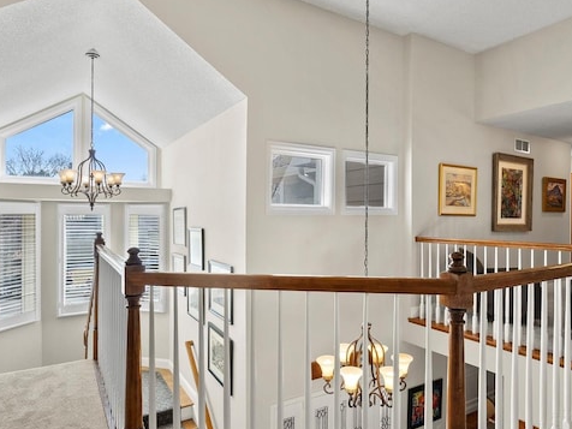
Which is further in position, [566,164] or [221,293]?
[566,164]

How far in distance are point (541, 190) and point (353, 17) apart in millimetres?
3722

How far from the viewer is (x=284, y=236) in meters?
4.18

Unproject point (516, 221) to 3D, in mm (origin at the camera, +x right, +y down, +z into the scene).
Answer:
(3166, 99, 5628)

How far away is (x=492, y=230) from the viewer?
544 cm

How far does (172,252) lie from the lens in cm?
663

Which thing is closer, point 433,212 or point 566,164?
point 433,212

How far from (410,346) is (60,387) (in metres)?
3.65

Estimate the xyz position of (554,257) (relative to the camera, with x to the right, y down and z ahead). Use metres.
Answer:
(3.72, 0.60, 5.62)

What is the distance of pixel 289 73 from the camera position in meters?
4.23

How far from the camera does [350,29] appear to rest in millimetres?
4586

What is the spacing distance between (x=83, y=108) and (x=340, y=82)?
12.9 ft

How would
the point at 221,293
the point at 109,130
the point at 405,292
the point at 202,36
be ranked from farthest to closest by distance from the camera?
the point at 109,130 → the point at 221,293 → the point at 202,36 → the point at 405,292

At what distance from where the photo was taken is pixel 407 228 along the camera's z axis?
486cm

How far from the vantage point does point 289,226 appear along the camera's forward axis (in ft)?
13.8

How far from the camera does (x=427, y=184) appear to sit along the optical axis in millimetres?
4959

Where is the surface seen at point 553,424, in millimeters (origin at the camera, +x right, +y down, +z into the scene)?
(1248, 981, 1877)

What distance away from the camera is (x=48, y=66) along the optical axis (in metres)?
4.67

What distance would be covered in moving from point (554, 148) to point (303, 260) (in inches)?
176

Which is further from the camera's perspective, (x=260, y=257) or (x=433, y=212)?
(x=433, y=212)

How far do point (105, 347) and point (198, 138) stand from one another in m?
3.11

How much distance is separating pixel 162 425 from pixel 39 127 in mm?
4315

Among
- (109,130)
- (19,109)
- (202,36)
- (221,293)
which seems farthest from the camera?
(109,130)
